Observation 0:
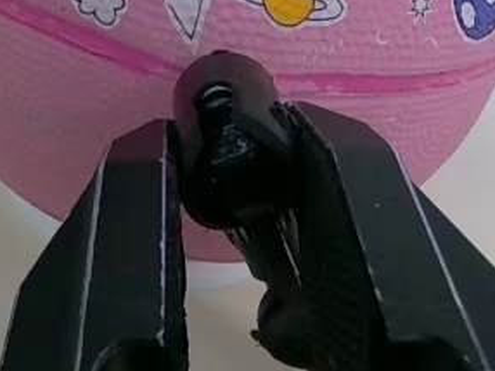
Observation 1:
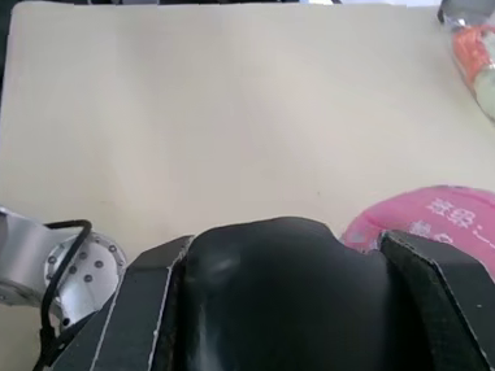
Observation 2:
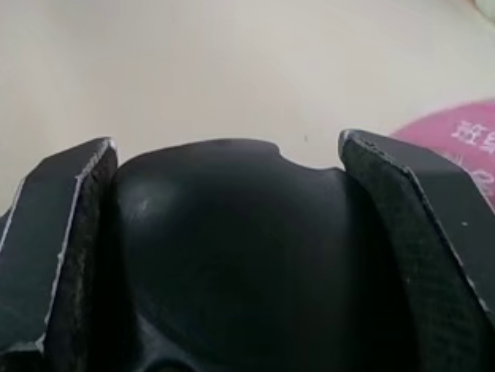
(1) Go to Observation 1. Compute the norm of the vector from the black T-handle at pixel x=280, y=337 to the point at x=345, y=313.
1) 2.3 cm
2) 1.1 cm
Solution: 2
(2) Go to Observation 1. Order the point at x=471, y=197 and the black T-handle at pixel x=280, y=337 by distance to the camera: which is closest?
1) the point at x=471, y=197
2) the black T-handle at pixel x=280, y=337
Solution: 2
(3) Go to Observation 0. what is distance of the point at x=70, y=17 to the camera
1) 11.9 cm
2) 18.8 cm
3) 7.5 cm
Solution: 1
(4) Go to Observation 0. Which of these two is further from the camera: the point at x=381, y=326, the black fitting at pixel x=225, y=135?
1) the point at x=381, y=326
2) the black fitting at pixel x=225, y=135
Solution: 2
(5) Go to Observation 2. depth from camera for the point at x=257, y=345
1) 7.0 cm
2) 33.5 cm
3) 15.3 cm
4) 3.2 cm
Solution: 1
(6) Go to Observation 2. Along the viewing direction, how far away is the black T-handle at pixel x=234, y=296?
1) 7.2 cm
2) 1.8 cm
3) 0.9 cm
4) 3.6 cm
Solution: 1
